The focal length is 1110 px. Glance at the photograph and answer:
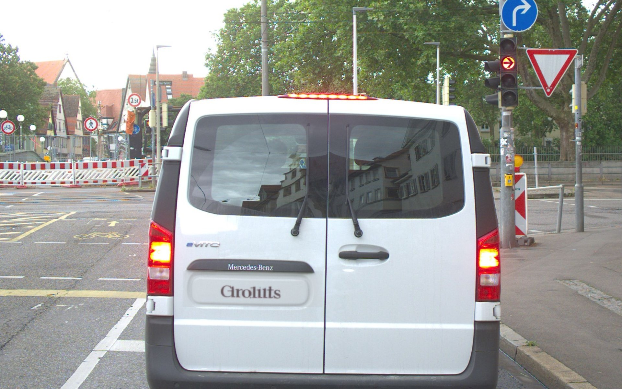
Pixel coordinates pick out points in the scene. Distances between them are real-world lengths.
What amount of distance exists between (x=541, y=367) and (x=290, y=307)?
324 cm

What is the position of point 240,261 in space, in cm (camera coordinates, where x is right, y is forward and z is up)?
(-34, 546, -35)

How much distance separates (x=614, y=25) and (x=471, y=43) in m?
6.18

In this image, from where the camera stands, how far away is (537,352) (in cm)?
852

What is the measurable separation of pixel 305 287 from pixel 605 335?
4.73 m

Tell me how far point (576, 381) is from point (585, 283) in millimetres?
6020

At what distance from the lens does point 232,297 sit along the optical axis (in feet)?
17.8

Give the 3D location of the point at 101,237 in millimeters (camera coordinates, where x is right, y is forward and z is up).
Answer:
(-3581, 19152, -799)

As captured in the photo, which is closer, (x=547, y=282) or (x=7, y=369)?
(x=7, y=369)

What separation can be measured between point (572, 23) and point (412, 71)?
24.1 ft

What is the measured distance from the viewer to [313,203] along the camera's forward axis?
5.43 metres

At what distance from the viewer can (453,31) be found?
42.3m

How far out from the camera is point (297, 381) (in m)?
5.47

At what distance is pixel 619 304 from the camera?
11.6 m

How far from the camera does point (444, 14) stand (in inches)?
1666

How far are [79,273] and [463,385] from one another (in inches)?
368

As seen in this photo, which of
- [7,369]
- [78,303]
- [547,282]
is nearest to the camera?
[7,369]

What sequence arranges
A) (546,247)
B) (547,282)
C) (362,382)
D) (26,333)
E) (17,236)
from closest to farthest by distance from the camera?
(362,382)
(26,333)
(547,282)
(546,247)
(17,236)

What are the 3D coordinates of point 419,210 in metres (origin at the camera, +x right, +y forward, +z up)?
(0.54, 5.46, -0.10)

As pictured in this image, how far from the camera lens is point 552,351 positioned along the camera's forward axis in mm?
8634

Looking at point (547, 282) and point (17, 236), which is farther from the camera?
point (17, 236)

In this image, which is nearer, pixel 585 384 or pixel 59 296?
pixel 585 384

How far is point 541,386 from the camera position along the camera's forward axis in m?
7.83
